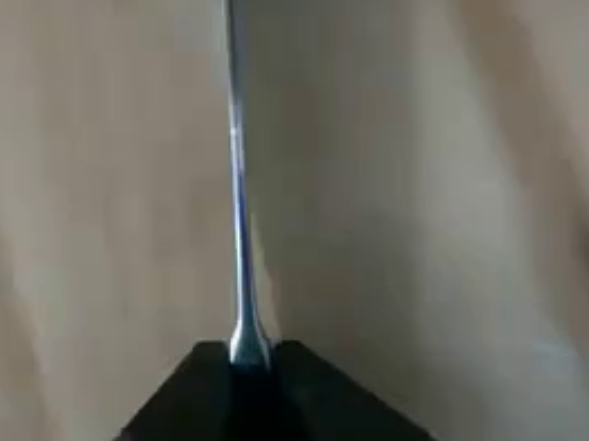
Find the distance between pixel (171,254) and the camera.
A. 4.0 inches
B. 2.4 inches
A

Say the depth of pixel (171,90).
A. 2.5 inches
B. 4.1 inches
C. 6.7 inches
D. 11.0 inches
B

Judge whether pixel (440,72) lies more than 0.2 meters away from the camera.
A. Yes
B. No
B

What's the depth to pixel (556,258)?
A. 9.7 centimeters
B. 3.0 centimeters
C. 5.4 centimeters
A

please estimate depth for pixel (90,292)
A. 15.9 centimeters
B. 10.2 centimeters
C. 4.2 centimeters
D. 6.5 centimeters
B

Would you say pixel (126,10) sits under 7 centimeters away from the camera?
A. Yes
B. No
B

